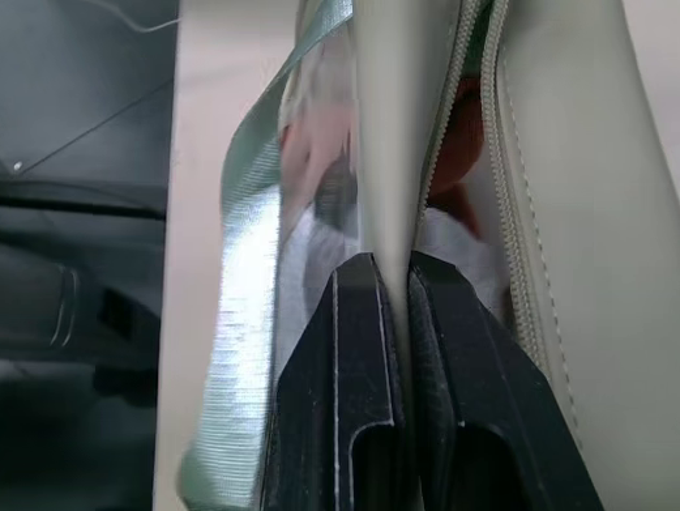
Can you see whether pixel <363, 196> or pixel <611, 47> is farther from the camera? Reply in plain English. Pixel <611, 47>, it's more distant.
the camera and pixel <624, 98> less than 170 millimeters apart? Yes.
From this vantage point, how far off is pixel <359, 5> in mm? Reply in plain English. That's 97 millimeters.
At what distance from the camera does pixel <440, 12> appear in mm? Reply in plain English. Its depth is about 97 millimeters.
